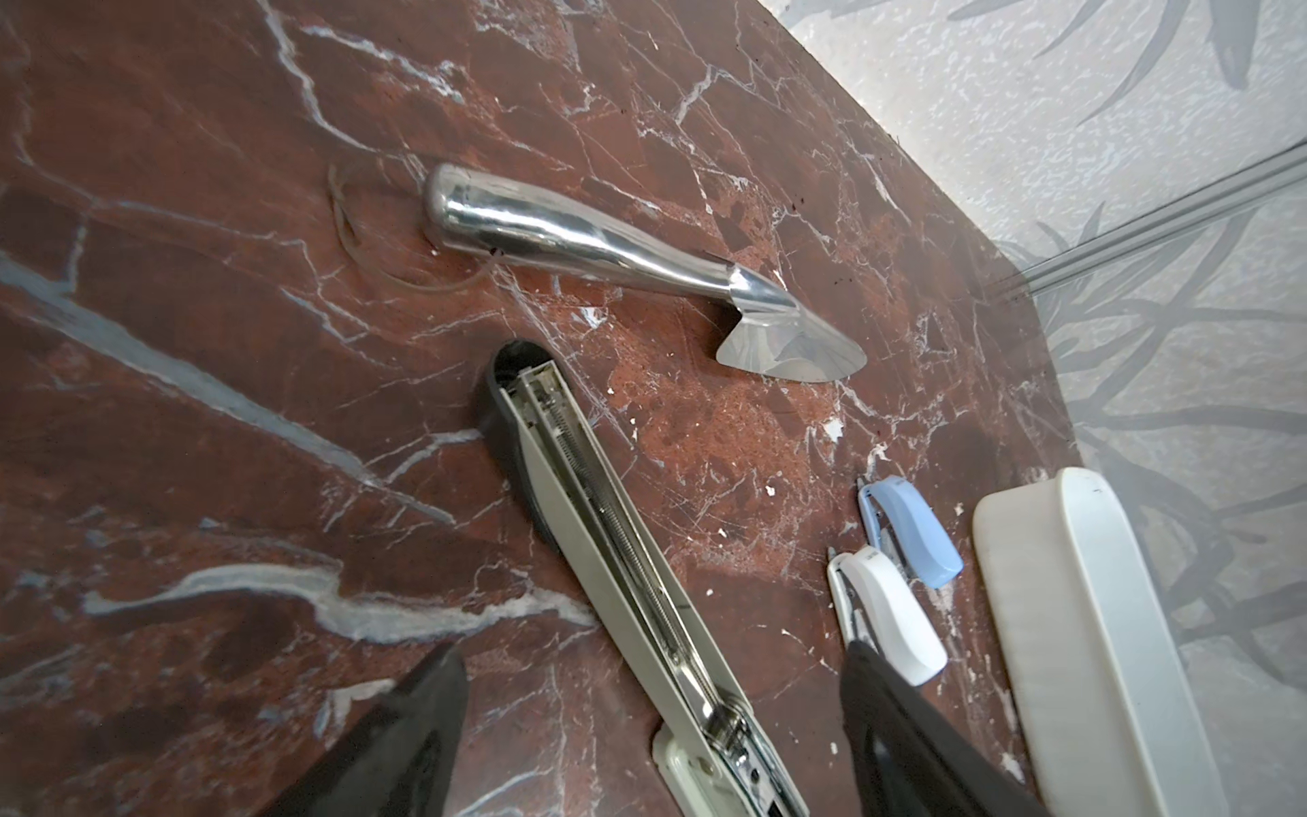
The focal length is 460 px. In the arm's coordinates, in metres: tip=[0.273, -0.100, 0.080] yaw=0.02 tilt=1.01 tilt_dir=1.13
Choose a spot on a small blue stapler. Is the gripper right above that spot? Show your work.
Small blue stapler: at (913, 530)
Spot straight below the gripper: (517, 650)
Offset right in the image: about 0.211 m
Offset up in the image: about 0.048 m
Image right, in the arm's axes = (cos(yaw), sin(yaw)) = (cos(0.02), sin(0.02)) = (1.000, 0.020)
Image up, in the arm's axes = (-sin(yaw), cos(yaw)) = (-0.020, 1.000)
Move = offset right * image right + offset up * image up = 0.211 * (1.000, 0.020) + 0.048 * (-0.020, 1.000) = (0.210, 0.052) m
Target = tip + move = (0.273, -0.100) + (0.210, 0.052) = (0.483, -0.048) m
Distance to move = sqrt(0.210^2 + 0.052^2) = 0.216 m
Lined up (within 0.02 m)? 0.216 >= 0.02, so no
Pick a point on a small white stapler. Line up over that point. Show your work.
Small white stapler: at (887, 615)
Spot straight below the gripper: (517, 650)
Offset right in the image: about 0.172 m
Offset up in the image: about 0.008 m
Image right, in the arm's axes = (cos(yaw), sin(yaw)) = (cos(0.02), sin(0.02)) = (1.000, 0.020)
Image up, in the arm's axes = (-sin(yaw), cos(yaw)) = (-0.020, 1.000)
Move = offset right * image right + offset up * image up = 0.172 * (1.000, 0.020) + 0.008 * (-0.020, 1.000) = (0.172, 0.011) m
Target = tip + move = (0.273, -0.100) + (0.172, 0.011) = (0.445, -0.089) m
Distance to move = sqrt(0.172^2 + 0.011^2) = 0.172 m
Lined up before the move (within 0.02 m)? 0.172 >= 0.02, so no
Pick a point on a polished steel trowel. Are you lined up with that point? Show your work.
Polished steel trowel: at (566, 233)
Spot straight below the gripper: (517, 650)
Offset right in the image: about -0.007 m (measured parallel to the ground, though from here the point appears right of the landing spot)
Offset up in the image: about 0.132 m
Image right, in the arm's axes = (cos(yaw), sin(yaw)) = (cos(0.02), sin(0.02)) = (1.000, 0.020)
Image up, in the arm's axes = (-sin(yaw), cos(yaw)) = (-0.020, 1.000)
Move = offset right * image right + offset up * image up = -0.007 * (1.000, 0.020) + 0.132 * (-0.020, 1.000) = (-0.010, 0.132) m
Target = tip + move = (0.273, -0.100) + (-0.010, 0.132) = (0.263, 0.032) m
Distance to move = sqrt((-0.010)^2 + 0.132^2) = 0.132 m
Lined up (within 0.02 m)? 0.132 >= 0.02, so no
